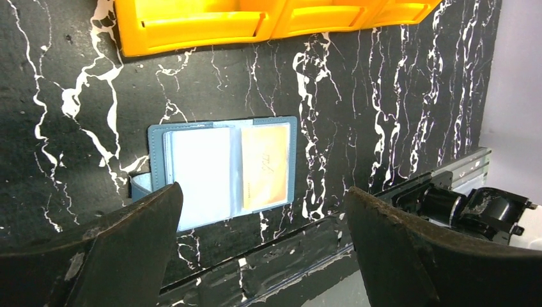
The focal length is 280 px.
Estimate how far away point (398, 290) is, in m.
0.09
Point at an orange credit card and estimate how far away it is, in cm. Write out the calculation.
Position in the image: (264, 140)
Edge pixels: (265, 126), (265, 205)
Apparent span = 205 - 126 = 79 px
Actual span ≈ 8.8 cm
Distance from the camera = focal length · actual span / apparent span = 280 · 8.8 / 79 = 31.2 cm
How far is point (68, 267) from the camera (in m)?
0.07
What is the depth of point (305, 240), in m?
0.38
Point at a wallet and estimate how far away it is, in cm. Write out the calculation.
Position in the image: (228, 158)
Edge pixels: (131, 179), (295, 169)
Apparent span = √((295 - 131)² + (179 - 169)²) = 164 px
Actual span ≈ 17.2 cm
Distance from the camera = focal length · actual span / apparent span = 280 · 17.2 / 164 = 29.4 cm
